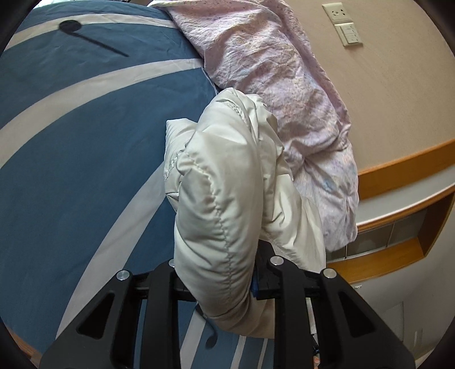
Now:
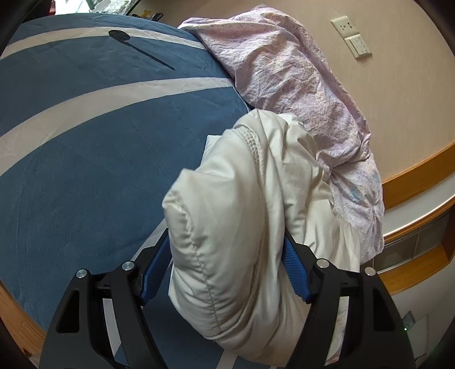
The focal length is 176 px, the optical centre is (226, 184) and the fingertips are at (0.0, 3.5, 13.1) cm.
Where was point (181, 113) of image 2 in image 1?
[127, 110]
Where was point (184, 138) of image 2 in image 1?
[127, 141]
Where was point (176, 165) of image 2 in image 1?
[115, 178]
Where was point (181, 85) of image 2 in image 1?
[132, 75]
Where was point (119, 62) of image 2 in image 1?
[61, 61]
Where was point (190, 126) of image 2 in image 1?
[135, 125]
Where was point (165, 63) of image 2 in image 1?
[119, 50]
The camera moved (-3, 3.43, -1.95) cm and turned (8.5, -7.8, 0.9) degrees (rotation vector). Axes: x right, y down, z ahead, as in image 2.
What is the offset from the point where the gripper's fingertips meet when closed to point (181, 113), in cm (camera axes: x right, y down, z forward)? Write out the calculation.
Match in image 1: (127, 110)
Lens distortion: too large to triangulate
Estimated depth ≈ 19.9 cm
Right of the camera ≈ -5.6 cm
Down from the camera ≈ -8.9 cm
Offset = (right, down, depth) - fingertips = (-5.6, -8.9, 19.9) - (0.0, 3.5, 13.1) = (-5.6, -12.4, 6.8) cm
Between the fingers? no
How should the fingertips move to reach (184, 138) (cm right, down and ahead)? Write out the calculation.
Match in image 1: (127, 141)
Lens distortion: too large to triangulate
Estimated depth ≈ 18.7 cm
Right of the camera ≈ -4.7 cm
Down from the camera ≈ -5.1 cm
Offset = (right, down, depth) - fingertips = (-4.7, -5.1, 18.7) - (0.0, 3.5, 13.1) = (-4.7, -8.6, 5.6) cm
Between the fingers? no
